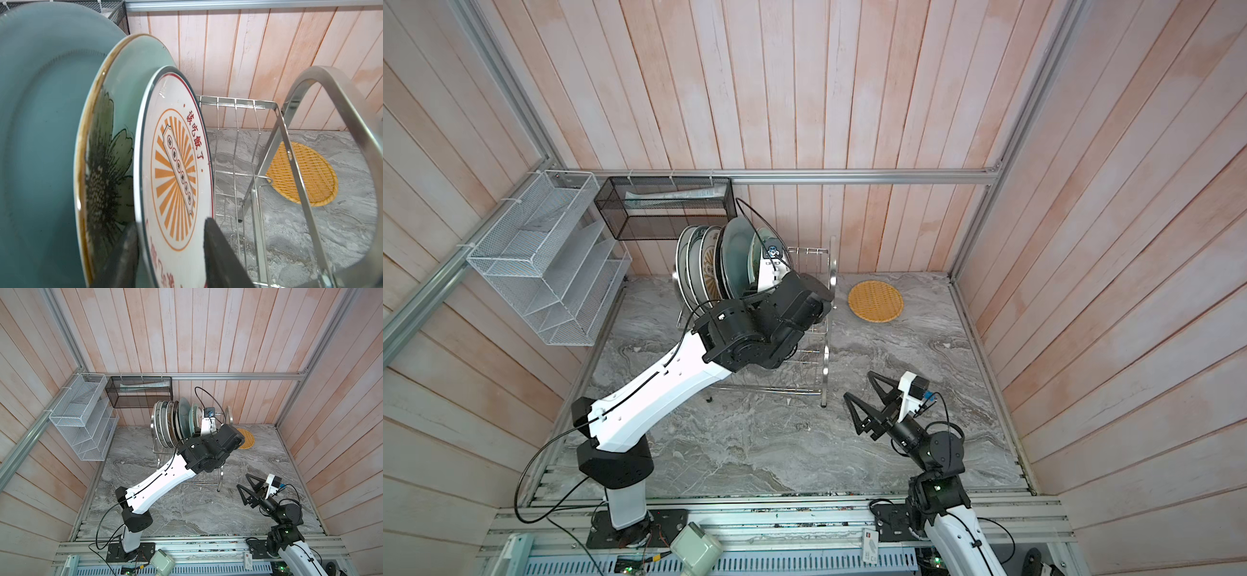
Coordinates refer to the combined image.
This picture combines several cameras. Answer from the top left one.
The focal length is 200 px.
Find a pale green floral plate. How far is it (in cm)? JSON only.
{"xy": [107, 148], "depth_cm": 10.5}
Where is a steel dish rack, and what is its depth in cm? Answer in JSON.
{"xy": [353, 104], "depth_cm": 13.0}
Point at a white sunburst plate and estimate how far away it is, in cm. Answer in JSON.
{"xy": [177, 167], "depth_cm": 16.9}
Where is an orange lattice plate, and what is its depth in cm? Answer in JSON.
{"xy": [317, 175], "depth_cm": 52.8}
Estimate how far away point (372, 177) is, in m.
0.111
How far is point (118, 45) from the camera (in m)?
0.112
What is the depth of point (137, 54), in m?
0.133
